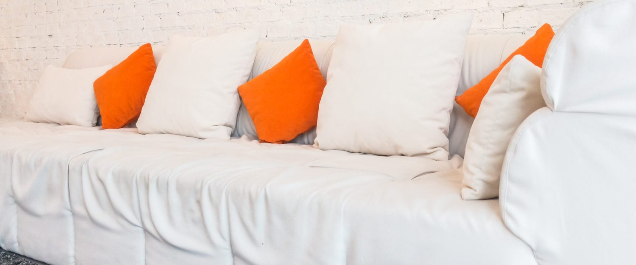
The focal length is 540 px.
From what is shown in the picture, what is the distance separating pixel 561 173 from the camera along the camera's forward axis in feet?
2.95

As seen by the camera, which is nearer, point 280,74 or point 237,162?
point 237,162

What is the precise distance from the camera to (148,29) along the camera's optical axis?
335cm

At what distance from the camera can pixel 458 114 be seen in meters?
1.83

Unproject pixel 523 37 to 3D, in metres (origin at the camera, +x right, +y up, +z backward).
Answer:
(0.67, 0.31, -1.79)

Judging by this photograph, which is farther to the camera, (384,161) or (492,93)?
(384,161)

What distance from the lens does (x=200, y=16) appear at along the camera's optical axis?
309 cm

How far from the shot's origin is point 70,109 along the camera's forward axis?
106 inches

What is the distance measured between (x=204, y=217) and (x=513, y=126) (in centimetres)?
76

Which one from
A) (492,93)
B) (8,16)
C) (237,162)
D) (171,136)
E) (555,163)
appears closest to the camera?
(555,163)

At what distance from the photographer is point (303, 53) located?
2.13 m

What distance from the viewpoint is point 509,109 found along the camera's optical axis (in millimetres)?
1037

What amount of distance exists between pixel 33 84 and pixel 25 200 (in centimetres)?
250

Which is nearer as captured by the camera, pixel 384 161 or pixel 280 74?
pixel 384 161

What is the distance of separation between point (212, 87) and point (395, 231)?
139 centimetres

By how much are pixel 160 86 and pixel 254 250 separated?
4.27 feet

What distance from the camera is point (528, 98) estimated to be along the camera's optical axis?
3.36 ft

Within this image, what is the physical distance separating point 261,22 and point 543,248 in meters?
2.21

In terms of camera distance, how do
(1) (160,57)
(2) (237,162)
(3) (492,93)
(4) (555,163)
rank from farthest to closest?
1. (1) (160,57)
2. (2) (237,162)
3. (3) (492,93)
4. (4) (555,163)

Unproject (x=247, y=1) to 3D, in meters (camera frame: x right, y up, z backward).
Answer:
(-0.38, 0.70, -2.91)

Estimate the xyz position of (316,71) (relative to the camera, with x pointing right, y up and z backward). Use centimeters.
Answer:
(-1, 24, -211)

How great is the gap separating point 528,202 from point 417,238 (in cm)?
21

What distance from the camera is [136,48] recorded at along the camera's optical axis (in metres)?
2.90
